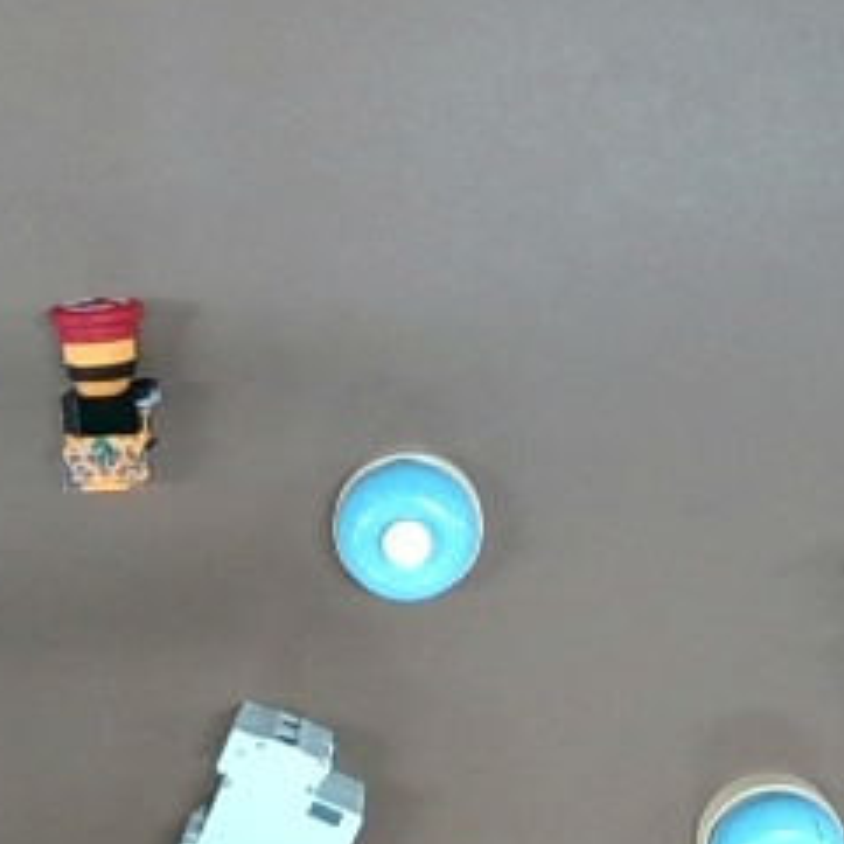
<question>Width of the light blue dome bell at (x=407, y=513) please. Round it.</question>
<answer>0.06 m</answer>
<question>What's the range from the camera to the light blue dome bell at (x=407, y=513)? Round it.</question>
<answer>0.55 m</answer>
